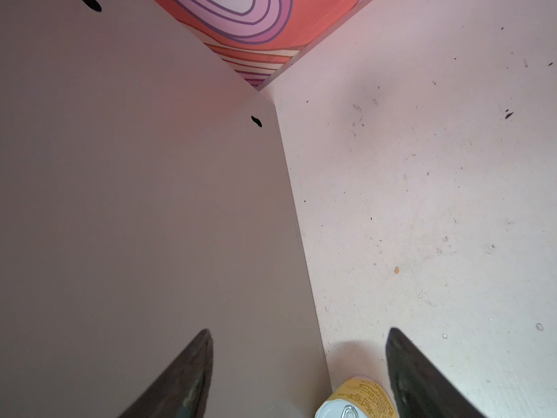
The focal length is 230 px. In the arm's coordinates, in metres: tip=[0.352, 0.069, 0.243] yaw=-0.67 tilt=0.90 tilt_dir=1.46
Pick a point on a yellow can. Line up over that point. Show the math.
Yellow can: at (361, 399)
Going straight down, the gripper lands at: (401, 296)
Error right in the image ≈ -0.043 m
Error up in the image ≈ -0.095 m
Image right, in the arm's axes = (cos(yaw), sin(yaw)) = (cos(-0.67), sin(-0.67)) = (0.784, -0.621)
Image up, in the arm's axes = (-sin(yaw), cos(yaw)) = (0.621, 0.784)
Move = error right * image right + error up * image up = -0.043 * (0.784, -0.621) + (-0.095) * (0.621, 0.784) = (-0.093, -0.048) m
Target = tip + move = (0.352, 0.069) + (-0.093, -0.048) = (0.259, 0.021) m
Distance to move = sqrt((-0.093)^2 + (-0.048)^2) = 0.105 m
Lined up already (within 0.02 m)? 0.105 >= 0.02, so no
